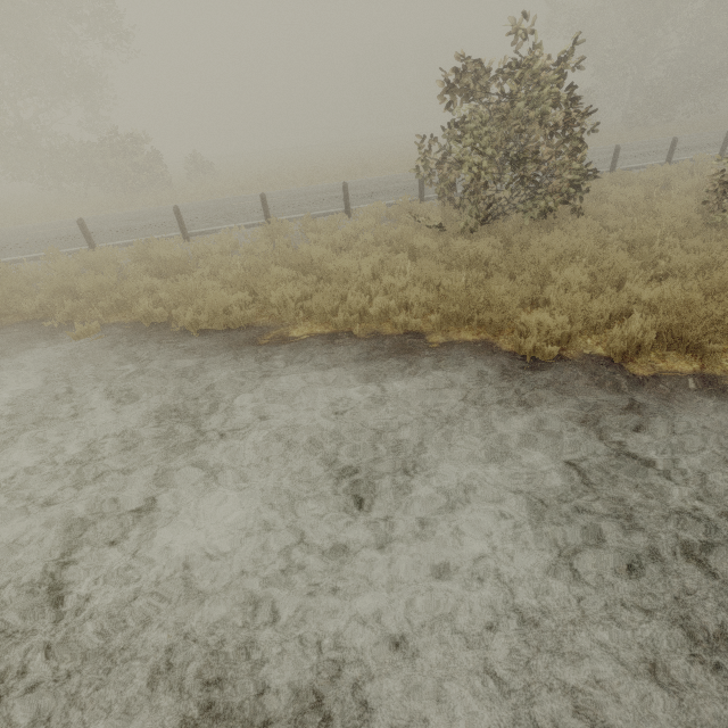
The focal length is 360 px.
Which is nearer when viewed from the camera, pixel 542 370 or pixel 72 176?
pixel 542 370

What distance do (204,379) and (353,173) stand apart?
1916cm

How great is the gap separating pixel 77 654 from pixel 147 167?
86.6 feet

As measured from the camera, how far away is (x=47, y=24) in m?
19.1

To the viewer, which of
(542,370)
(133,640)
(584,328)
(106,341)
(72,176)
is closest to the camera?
(133,640)

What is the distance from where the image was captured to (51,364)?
6016mm

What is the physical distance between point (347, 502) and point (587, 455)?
2354mm

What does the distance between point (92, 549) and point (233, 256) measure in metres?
7.21

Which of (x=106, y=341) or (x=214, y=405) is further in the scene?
(x=106, y=341)

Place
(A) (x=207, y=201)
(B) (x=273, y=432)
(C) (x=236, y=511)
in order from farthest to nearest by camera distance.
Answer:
(A) (x=207, y=201) > (B) (x=273, y=432) > (C) (x=236, y=511)

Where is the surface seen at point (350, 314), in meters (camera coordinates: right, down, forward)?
(-0.22, -0.82, 6.00)

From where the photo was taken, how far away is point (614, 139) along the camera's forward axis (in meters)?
23.5

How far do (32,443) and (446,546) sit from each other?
5034 millimetres

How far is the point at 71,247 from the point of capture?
11422mm

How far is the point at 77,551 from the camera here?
10.7 feet

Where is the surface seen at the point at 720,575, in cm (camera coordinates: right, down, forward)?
(253, 150, 258)

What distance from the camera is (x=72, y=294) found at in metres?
8.05

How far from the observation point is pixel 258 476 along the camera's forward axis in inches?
147

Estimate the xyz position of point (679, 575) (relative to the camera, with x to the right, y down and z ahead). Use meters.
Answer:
(2.26, 1.51, 2.61)

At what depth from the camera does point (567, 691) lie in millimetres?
2174

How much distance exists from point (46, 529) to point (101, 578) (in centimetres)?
97

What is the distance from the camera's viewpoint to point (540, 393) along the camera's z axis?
4277 mm

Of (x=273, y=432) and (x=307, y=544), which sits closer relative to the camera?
(x=307, y=544)
